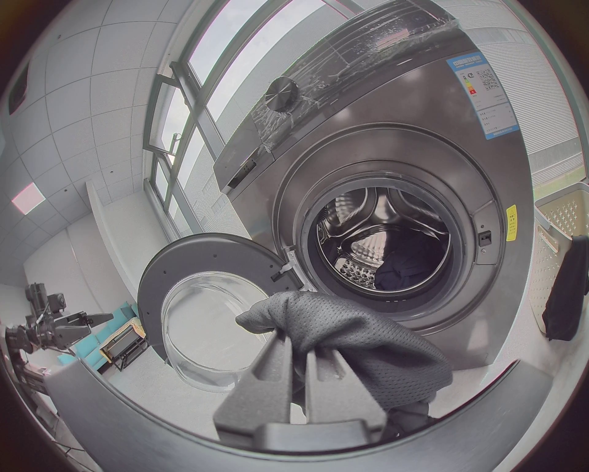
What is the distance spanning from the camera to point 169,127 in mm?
1680

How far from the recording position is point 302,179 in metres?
0.28

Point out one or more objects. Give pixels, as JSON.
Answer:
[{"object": "grey mesh fabric", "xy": [356, 343]}]

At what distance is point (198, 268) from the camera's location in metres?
0.32

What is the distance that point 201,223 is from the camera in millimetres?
2342

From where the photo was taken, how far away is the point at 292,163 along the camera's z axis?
10.53 inches

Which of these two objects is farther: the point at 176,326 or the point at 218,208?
the point at 218,208

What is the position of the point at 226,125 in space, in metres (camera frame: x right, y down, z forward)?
(-0.642, -1.023, 1.229)

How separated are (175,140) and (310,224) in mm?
2414

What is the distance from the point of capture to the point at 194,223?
7.570ft

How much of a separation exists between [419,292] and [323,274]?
23.5 cm

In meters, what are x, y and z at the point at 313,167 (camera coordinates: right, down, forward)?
(0.030, -0.115, 0.258)

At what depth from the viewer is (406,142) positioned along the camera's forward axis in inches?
6.45

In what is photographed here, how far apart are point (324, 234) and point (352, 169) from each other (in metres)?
0.44

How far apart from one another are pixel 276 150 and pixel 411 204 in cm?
42.7

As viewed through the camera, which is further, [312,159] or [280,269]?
[280,269]

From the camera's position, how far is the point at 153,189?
289.5 cm

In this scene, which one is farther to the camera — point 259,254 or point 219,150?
point 219,150
